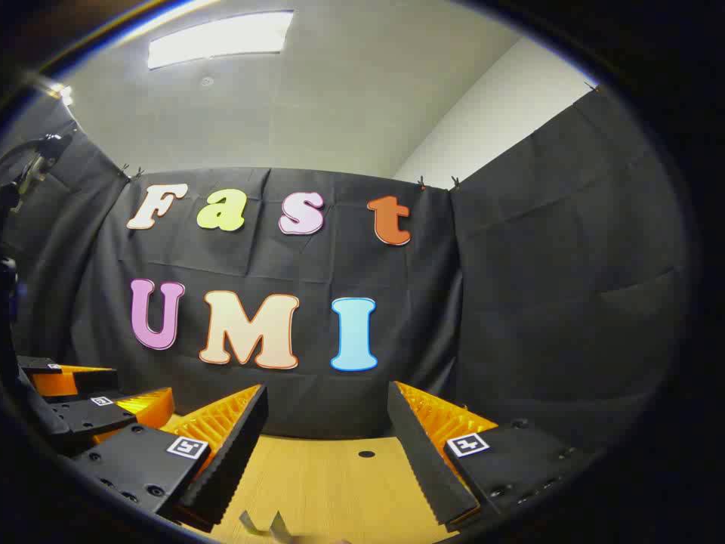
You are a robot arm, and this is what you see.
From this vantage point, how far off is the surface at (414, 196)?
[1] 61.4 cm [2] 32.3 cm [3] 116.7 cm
3
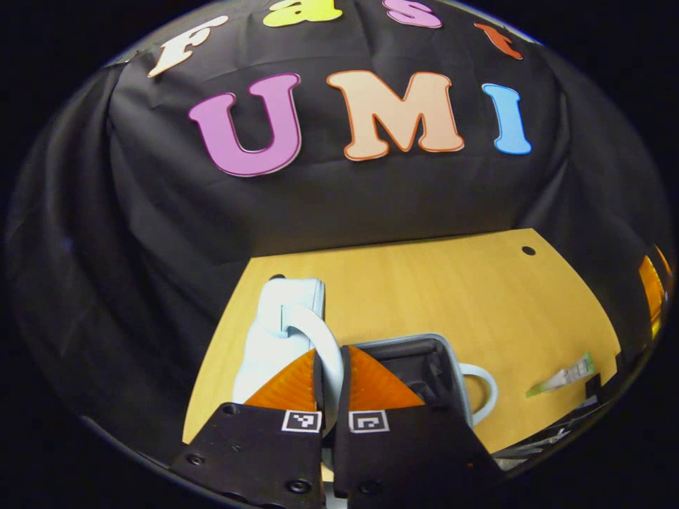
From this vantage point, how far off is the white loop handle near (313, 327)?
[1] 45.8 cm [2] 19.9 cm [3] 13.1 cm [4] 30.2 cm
3
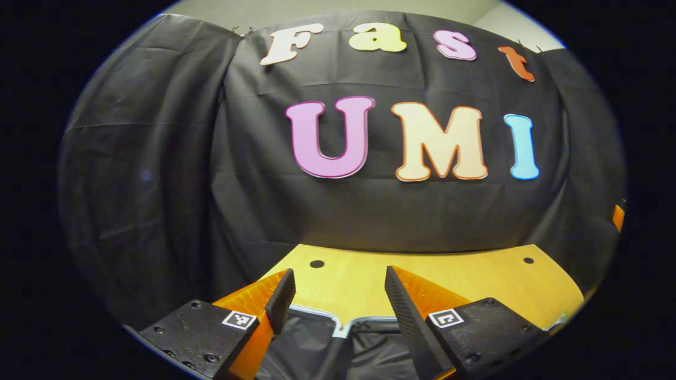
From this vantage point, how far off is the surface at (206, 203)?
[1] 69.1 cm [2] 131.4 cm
1
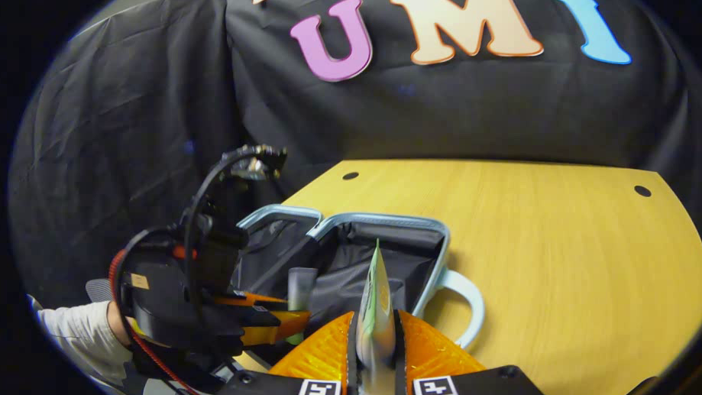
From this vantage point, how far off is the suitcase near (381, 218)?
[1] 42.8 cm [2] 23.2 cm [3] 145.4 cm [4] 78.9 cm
1
